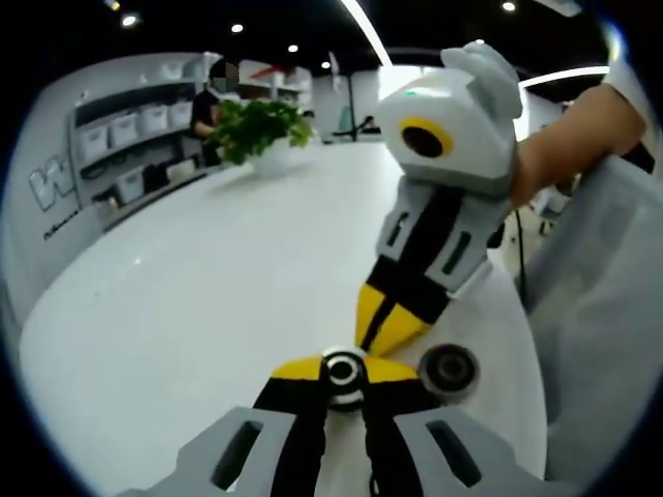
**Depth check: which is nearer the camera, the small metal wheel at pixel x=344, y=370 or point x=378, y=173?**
the small metal wheel at pixel x=344, y=370

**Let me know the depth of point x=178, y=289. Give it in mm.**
219 mm

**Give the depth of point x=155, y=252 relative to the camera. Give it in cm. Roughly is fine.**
31 cm

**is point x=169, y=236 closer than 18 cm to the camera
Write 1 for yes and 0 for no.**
0

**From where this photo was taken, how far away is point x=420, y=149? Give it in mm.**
104 mm

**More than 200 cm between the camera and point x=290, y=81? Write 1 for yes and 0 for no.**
1

